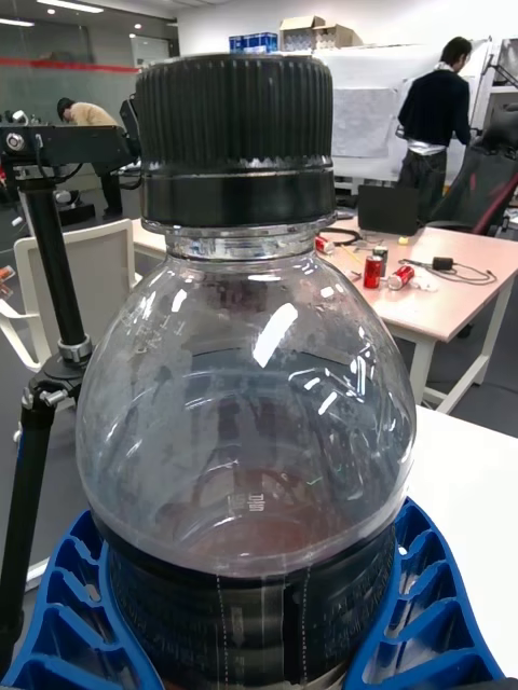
Question: Could you check if point 376,152 is closer to the camera than 2 m?
Answer: no

Question: i need the depth for point 365,243
Answer in a sentence.
Answer: The distance from the camera to point 365,243 is 1.87 m.

Question: Which lies at the greater depth: point 86,67 or point 21,446? Answer in a sentence.
Answer: For point 86,67 versus point 21,446, the deeper object is point 86,67.

